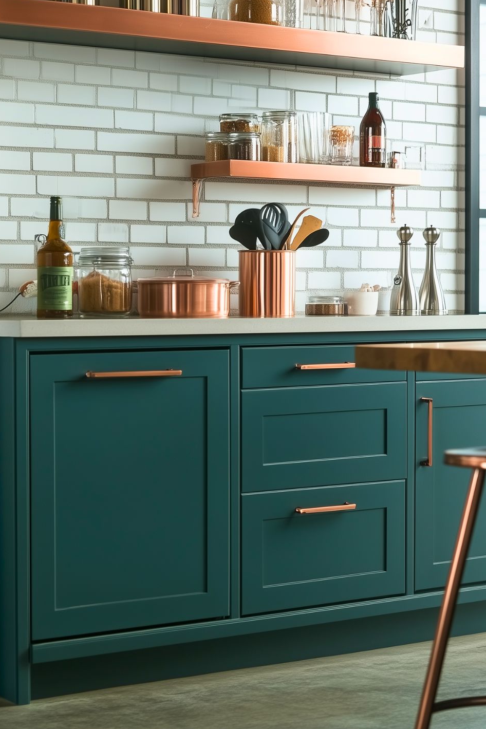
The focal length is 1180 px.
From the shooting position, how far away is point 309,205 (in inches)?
172

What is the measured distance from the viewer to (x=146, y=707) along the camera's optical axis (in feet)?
10.5

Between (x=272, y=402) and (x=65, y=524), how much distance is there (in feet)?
2.35

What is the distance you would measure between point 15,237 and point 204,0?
109 cm

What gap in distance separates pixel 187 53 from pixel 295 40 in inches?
14.7

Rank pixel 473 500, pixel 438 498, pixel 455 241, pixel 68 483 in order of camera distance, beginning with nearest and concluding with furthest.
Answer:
pixel 473 500 → pixel 68 483 → pixel 438 498 → pixel 455 241

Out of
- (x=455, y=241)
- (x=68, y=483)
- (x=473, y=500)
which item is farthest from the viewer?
(x=455, y=241)

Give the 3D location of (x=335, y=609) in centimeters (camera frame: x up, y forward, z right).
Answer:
(-75, 365, 28)

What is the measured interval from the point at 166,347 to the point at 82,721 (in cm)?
103

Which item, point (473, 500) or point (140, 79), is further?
point (140, 79)

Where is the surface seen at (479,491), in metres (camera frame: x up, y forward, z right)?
(-0.23, 2.13, 0.42)

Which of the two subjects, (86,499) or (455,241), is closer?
(86,499)

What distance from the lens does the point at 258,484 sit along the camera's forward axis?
3515mm

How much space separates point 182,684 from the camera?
11.2 ft

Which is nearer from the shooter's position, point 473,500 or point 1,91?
point 473,500

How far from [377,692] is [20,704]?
3.22 ft

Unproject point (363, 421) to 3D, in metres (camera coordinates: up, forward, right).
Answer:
(-0.18, 3.70, 0.38)

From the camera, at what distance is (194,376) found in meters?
3.41

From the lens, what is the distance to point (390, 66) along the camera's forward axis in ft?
14.3

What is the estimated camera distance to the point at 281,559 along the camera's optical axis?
11.7ft

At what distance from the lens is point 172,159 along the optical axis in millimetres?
4071

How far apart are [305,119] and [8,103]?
3.46 ft

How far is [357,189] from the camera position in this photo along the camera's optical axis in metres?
4.47
